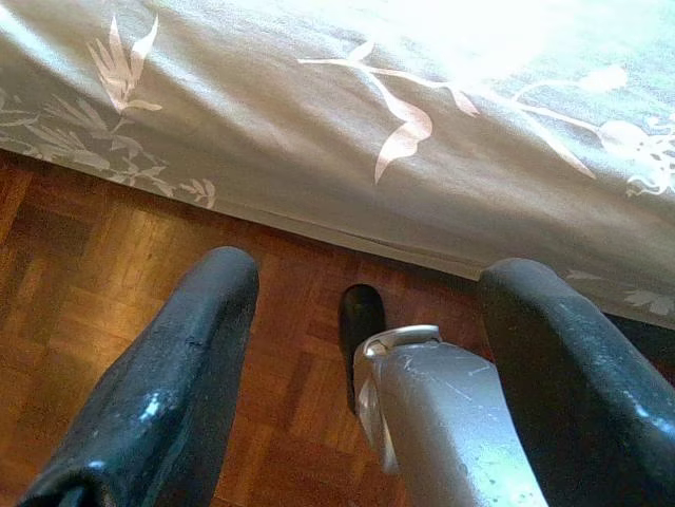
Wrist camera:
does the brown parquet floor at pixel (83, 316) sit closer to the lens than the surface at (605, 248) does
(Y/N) N
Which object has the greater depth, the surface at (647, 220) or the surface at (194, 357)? the surface at (647, 220)
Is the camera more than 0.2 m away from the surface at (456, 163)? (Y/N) Y
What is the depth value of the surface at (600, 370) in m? around 0.061 m
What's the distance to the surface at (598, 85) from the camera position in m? around 0.237 m
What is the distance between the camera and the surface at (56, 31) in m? around 0.268 m
